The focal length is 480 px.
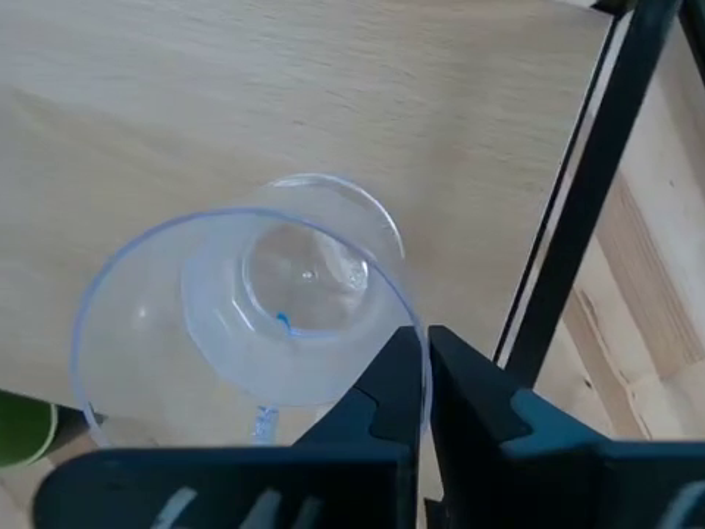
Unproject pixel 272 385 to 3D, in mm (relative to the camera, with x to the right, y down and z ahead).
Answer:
(-25, 39, 155)

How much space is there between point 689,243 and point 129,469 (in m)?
0.36

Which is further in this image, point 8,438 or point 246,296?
point 8,438

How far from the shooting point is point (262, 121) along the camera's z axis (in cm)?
17.0

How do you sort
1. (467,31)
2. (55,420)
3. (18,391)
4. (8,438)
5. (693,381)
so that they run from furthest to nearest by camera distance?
1. (693,381)
2. (8,438)
3. (55,420)
4. (18,391)
5. (467,31)

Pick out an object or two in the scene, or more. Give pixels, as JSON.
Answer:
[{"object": "glass cup", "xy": [270, 307]}]

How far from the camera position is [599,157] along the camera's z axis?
0.426ft

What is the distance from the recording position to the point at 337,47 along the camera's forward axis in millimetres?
162

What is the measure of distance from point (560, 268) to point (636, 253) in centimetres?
21.6

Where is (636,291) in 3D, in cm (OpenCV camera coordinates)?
(19.7, 1.9, 31.6)

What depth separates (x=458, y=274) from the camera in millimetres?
178

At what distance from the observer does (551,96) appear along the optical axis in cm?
15.9

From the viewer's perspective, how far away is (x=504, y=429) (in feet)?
0.20

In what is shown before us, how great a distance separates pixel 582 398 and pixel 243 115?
12.09 inches

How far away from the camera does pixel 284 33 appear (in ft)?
0.53

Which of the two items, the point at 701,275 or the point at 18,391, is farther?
the point at 701,275

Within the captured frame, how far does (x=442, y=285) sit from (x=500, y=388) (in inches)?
4.27

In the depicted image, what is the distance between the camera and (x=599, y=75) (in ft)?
0.51
